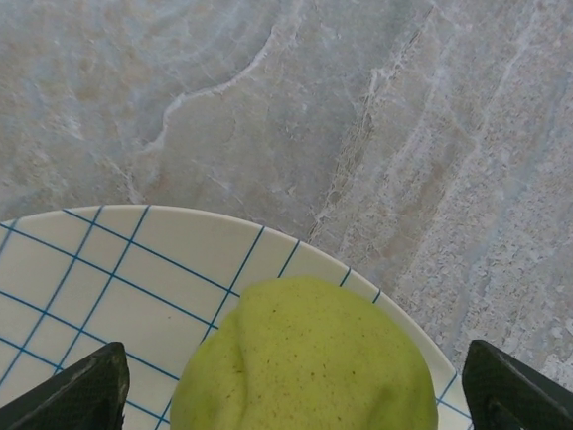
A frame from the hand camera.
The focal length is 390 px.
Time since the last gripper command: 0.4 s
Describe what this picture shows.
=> A lumpy yellow-green fruit sits on a white plate with crossing blue lines, on a grey stone-like surface, with two dark gripper fingers at the bottom edge.
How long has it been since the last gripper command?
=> 0.4 s
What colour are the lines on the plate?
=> Blue.
Could you check if the plate seen at (86, 270) is closer to the camera than 0.16 m?
=> yes
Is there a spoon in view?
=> No, there isn't.
